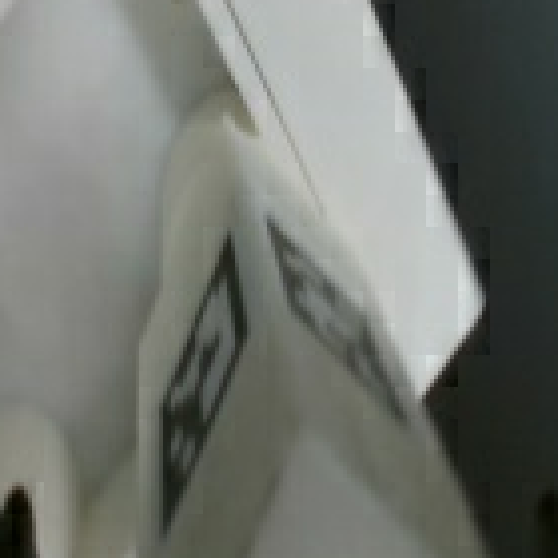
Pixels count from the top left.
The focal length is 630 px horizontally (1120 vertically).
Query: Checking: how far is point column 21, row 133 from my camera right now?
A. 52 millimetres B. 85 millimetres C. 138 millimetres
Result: C
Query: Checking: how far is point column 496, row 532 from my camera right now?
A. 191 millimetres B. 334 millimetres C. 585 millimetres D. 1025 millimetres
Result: A
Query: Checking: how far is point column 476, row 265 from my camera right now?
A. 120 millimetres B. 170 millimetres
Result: B
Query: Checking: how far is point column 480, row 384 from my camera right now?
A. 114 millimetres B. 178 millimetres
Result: B
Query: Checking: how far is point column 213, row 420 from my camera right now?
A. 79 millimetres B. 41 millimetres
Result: A
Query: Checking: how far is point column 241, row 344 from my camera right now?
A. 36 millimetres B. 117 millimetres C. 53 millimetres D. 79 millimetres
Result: D
